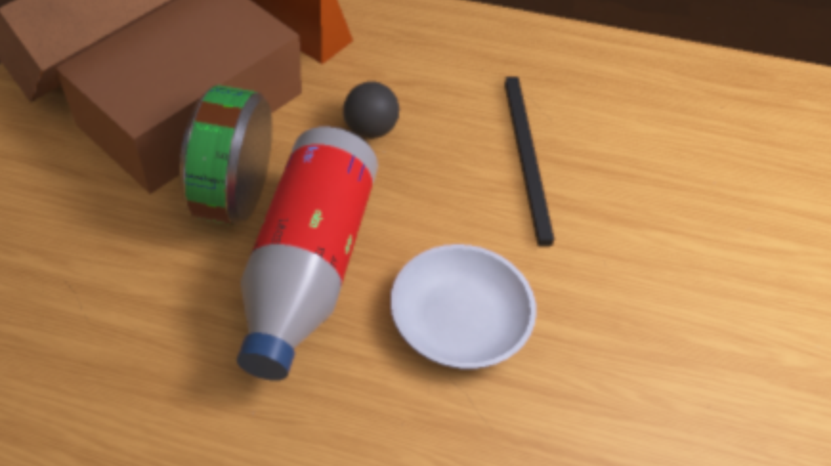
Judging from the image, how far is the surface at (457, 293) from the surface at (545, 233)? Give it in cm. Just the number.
7

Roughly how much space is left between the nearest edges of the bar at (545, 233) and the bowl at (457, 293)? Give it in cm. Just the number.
3

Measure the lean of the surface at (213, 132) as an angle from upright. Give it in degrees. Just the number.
67

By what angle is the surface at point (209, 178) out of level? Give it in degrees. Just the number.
61

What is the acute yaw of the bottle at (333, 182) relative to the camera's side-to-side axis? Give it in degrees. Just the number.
78

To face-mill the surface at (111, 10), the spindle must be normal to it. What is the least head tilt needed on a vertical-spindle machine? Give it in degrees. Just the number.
37

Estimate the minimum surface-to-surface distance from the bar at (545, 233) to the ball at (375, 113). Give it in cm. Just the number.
8

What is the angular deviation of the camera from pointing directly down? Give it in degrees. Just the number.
37

